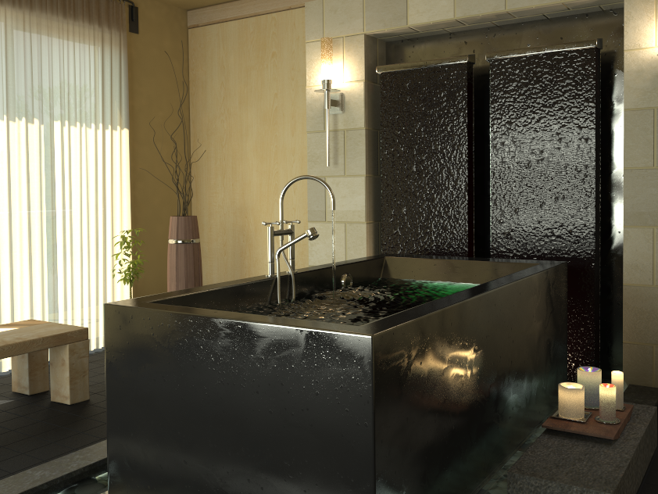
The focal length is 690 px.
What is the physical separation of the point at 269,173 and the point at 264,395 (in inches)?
136

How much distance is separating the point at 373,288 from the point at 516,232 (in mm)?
1058

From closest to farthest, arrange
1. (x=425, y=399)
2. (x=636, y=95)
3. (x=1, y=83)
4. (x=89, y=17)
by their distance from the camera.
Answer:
(x=425, y=399)
(x=636, y=95)
(x=1, y=83)
(x=89, y=17)

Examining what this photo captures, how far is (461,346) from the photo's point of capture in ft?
7.87

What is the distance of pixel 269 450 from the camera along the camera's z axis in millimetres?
2064

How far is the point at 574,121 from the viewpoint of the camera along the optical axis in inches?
151

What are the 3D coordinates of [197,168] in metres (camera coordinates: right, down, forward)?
(-1.10, -0.66, 5.74)

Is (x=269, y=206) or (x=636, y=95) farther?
(x=269, y=206)

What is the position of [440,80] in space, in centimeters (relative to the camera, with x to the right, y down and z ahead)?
(68, -102, 423)

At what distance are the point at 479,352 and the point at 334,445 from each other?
83cm

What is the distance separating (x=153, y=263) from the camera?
17.9 ft

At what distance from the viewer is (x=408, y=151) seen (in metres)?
4.38

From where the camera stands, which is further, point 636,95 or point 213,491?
point 636,95

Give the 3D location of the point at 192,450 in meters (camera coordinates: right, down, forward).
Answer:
(-0.44, 0.65, 2.23)

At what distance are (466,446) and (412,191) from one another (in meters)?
2.19

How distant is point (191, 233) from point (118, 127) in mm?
1084

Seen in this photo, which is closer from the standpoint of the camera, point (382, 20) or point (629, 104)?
point (629, 104)

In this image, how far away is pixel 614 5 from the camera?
3.87m

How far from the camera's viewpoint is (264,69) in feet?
17.4

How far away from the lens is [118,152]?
5.09 metres

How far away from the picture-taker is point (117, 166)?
16.6ft

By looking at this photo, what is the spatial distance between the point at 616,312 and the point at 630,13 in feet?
5.46

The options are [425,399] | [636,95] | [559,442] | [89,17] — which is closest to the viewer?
[425,399]
